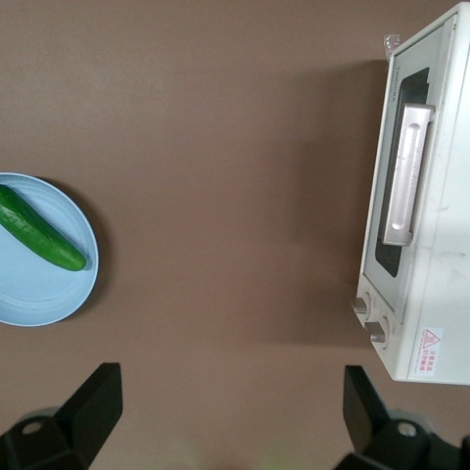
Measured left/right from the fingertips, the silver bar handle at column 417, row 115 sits 0.148 meters to the right.
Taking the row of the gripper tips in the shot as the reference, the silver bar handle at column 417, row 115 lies above it.
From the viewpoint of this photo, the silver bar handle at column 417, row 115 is 0.341 meters away.
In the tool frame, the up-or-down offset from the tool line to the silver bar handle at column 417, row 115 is 0.138 meters up.
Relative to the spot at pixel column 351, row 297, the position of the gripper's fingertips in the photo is lower.
